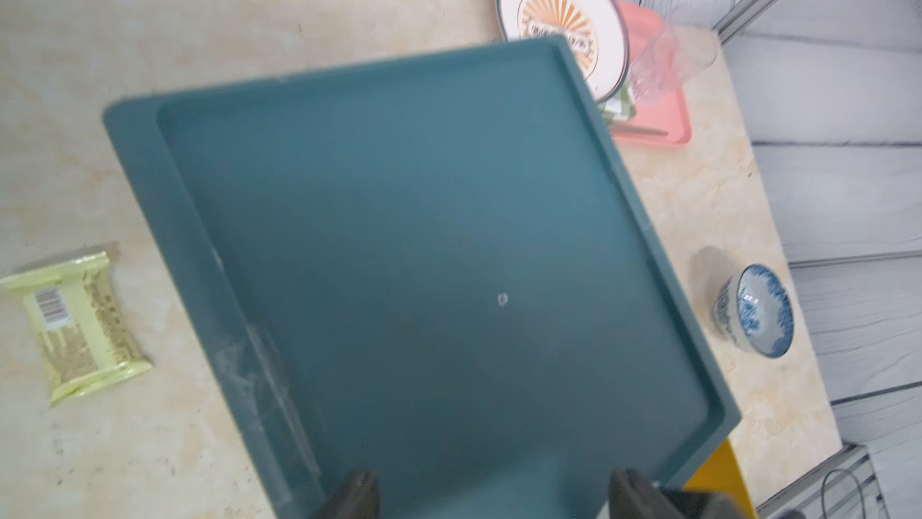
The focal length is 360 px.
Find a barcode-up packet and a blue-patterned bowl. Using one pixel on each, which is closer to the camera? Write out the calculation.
Barcode-up packet: pixel (90, 353), depth: about 24.5 cm
Blue-patterned bowl: pixel (752, 308), depth: about 51.2 cm
Comparison: 24.5 < 51.2
Closer to the camera: barcode-up packet
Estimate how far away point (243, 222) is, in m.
0.110
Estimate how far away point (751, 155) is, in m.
0.632
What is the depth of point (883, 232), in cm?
53.4
